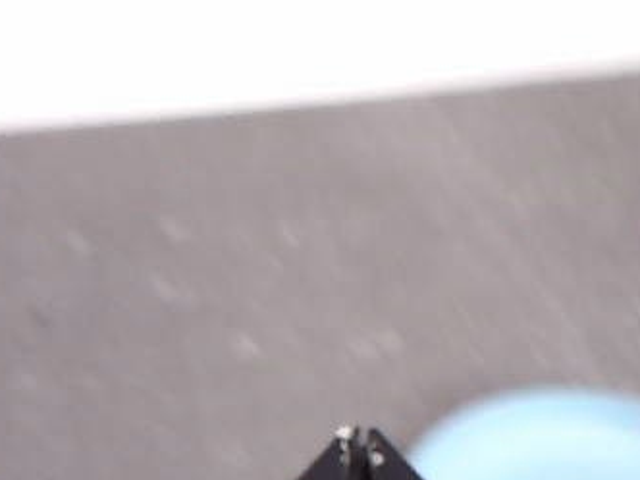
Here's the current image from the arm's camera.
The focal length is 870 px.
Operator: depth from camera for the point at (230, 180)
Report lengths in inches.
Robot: 27.4 in
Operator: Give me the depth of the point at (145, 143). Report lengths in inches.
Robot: 29.6 in
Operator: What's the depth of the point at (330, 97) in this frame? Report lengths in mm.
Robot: 824 mm
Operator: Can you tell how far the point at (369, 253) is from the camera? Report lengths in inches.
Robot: 24.1 in
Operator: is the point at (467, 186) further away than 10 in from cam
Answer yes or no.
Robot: Yes
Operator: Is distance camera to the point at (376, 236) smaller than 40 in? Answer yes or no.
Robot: Yes
